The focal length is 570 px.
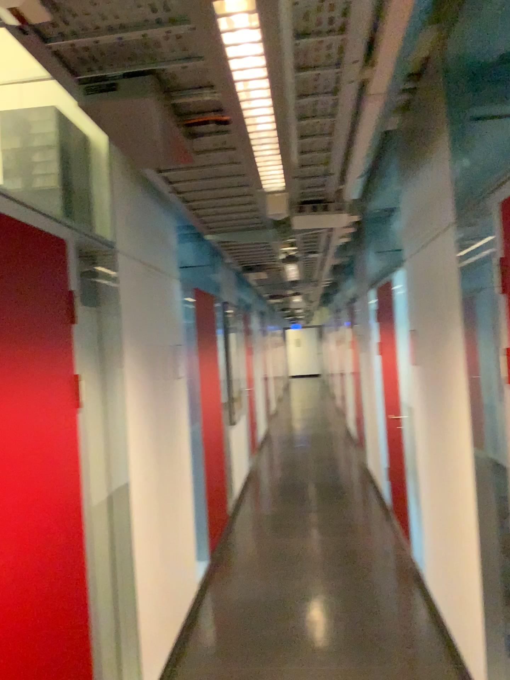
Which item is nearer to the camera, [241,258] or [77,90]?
[77,90]

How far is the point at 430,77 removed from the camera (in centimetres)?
254

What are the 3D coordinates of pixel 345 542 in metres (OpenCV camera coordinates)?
(0.73, 1.67, 4.53)

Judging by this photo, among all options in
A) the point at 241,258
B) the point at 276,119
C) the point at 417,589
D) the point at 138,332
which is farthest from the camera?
the point at 241,258

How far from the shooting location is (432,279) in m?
2.62

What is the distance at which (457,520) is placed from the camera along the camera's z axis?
8.43 feet

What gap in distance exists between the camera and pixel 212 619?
3428 millimetres

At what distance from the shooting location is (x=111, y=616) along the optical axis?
8.21 feet

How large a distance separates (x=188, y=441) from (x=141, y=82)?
3.18 m

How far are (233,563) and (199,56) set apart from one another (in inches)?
151

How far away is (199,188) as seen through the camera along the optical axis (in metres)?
2.30

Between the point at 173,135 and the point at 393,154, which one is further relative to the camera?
the point at 393,154

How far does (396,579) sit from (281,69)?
3508 millimetres

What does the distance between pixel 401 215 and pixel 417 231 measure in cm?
45

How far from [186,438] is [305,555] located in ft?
4.32

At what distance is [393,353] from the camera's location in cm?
391

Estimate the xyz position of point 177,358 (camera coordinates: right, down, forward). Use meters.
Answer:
(-0.52, 0.18, 3.89)

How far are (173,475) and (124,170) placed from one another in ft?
6.09

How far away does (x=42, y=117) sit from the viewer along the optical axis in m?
2.30

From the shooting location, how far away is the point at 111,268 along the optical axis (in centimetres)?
262

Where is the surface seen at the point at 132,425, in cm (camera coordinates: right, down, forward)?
(-58, 45, 274)

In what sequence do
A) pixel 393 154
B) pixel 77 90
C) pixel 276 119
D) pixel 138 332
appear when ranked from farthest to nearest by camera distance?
1. pixel 393 154
2. pixel 138 332
3. pixel 276 119
4. pixel 77 90

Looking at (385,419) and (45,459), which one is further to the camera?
(385,419)
